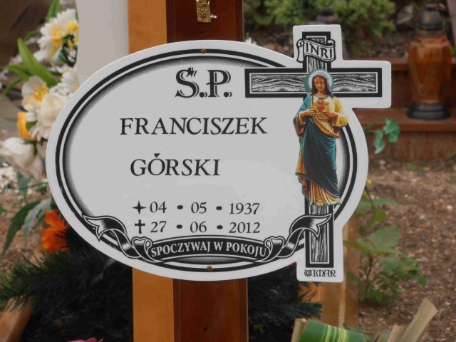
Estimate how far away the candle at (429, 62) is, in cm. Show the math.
Edge pixels: (430, 3), (428, 120)
True size ≈ 29.4 cm
Size in the image = √((430 − 428)² + (120 − 3)²) = 117 px
Focal length ≈ 2610 px
Depth = focal length × true size / size in the image = 2610 × 29.4 / 117 = 655.8 cm
